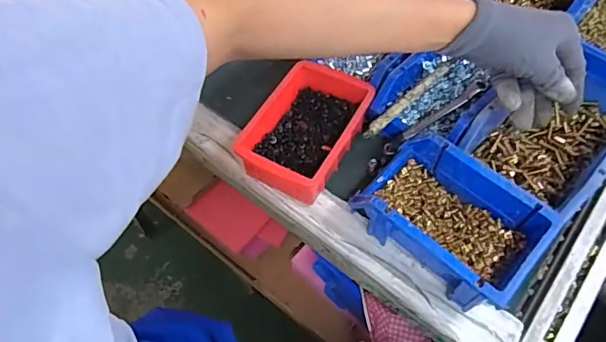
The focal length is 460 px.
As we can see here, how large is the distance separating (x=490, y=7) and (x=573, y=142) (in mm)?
219

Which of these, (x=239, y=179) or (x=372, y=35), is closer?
(x=372, y=35)

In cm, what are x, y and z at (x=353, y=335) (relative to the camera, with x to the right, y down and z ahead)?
(8.6, 27.7, 78.0)

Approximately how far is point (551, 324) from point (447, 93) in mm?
267

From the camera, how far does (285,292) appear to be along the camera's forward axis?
809mm

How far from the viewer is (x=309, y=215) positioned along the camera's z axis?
48.1 cm

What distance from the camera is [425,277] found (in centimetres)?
45.1

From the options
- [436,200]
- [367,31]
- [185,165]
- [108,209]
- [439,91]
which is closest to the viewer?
[108,209]

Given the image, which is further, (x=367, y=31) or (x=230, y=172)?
(x=230, y=172)

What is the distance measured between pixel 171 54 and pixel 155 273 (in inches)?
42.47

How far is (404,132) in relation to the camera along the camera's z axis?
500mm

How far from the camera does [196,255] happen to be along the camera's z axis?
4.158ft

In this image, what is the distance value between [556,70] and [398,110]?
154 mm

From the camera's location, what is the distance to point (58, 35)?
204 millimetres

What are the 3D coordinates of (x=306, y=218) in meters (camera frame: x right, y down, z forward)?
(0.004, 0.049, 0.479)

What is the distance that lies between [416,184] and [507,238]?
0.099 meters

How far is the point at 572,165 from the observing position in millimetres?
486

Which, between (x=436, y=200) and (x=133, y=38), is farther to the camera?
(x=436, y=200)

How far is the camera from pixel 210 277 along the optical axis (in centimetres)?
124.0

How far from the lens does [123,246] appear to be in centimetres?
129.0

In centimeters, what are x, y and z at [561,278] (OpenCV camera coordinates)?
(26.6, 11.1, 47.8)

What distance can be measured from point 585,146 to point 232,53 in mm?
389

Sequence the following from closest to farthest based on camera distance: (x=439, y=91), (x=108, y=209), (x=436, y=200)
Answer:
(x=108, y=209), (x=436, y=200), (x=439, y=91)
